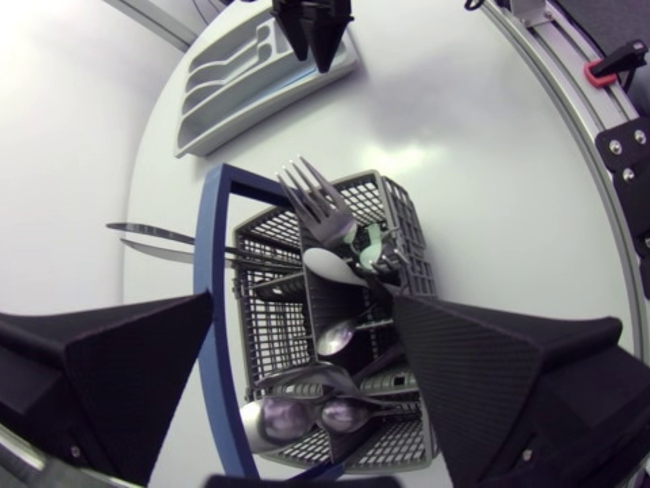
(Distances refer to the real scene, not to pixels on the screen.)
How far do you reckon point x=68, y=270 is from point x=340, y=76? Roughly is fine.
70 centimeters
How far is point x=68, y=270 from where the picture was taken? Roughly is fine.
52 centimeters
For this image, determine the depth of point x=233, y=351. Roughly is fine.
41 centimeters
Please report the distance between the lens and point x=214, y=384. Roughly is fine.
13 centimeters
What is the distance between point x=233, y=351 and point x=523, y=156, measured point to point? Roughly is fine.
44 centimeters
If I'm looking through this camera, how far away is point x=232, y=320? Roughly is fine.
42 centimeters
